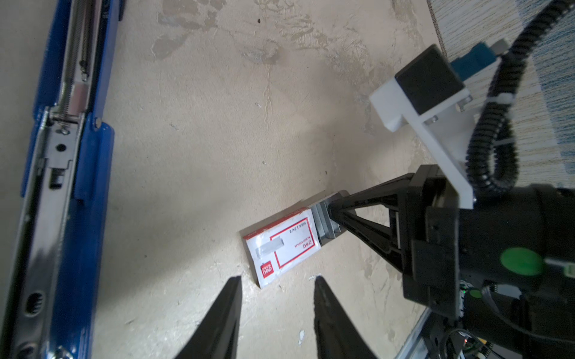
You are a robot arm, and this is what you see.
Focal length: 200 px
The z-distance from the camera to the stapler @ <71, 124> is 10.7 cm.
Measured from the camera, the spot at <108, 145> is 13.1 cm away.
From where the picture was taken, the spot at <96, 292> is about 12.3 cm away.
